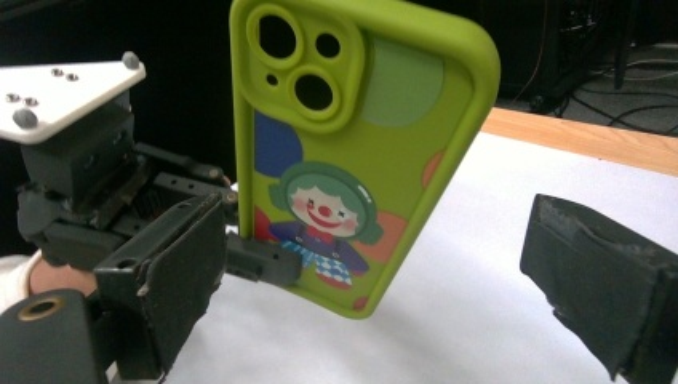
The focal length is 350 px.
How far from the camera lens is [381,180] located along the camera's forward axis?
0.117 metres

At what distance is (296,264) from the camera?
0.539 feet

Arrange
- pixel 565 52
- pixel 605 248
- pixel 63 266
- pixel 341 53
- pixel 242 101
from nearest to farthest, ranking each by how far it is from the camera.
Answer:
pixel 605 248, pixel 341 53, pixel 242 101, pixel 63 266, pixel 565 52

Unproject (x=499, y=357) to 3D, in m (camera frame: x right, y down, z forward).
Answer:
(0.116, 0.120, 0.249)

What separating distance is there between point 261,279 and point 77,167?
97 mm

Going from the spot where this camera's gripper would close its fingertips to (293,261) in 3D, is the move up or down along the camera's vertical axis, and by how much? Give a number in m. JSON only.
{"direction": "down", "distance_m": 0.026}

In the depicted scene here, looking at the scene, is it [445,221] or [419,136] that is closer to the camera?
[419,136]

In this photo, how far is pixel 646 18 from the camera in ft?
5.462

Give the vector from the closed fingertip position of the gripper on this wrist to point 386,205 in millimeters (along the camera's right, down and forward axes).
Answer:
(8, -1, 12)

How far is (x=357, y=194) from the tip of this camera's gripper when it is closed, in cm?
1.5

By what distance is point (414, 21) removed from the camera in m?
0.081

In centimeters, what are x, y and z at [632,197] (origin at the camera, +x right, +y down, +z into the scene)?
(27.4, 0.6, 32.1)

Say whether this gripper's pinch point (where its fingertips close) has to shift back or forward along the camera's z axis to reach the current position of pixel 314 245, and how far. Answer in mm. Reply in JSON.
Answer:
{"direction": "forward", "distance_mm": 43}

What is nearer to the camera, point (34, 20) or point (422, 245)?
point (422, 245)

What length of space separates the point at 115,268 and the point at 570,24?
187.8cm

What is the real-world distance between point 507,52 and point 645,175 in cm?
132.6

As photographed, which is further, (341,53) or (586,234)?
(341,53)

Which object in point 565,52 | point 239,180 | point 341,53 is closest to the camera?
point 341,53

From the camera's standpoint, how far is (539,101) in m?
1.563

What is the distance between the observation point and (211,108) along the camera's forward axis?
41.85 inches

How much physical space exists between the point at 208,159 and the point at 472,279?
985mm

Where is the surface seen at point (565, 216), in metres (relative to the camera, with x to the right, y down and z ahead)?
(0.047, 0.005, 0.072)

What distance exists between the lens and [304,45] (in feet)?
0.303

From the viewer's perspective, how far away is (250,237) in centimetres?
16.9

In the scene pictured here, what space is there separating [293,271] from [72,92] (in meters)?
0.122

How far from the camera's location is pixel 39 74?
14.7cm

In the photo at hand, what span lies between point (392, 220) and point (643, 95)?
187.9cm
